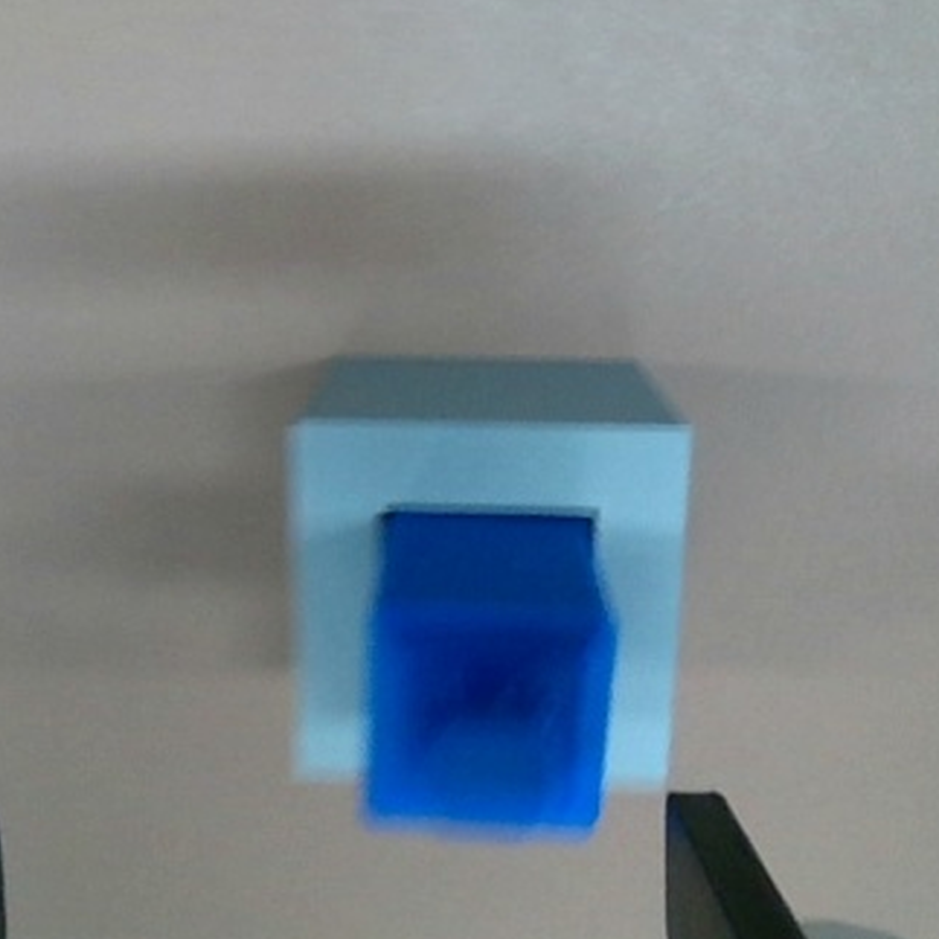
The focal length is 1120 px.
**Question:** Are my fingertips within 8.7 cm of the blue block at (495,626)? (Y/N)
**Answer:** Y

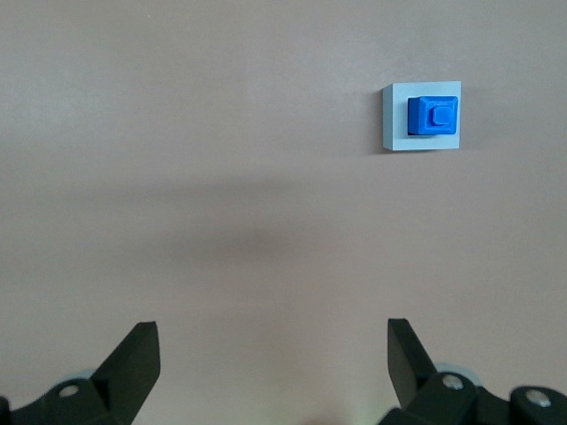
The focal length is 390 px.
**Question:** Are my fingertips within 30 cm of the blue block at (400,94)? (Y/N)
**Answer:** N

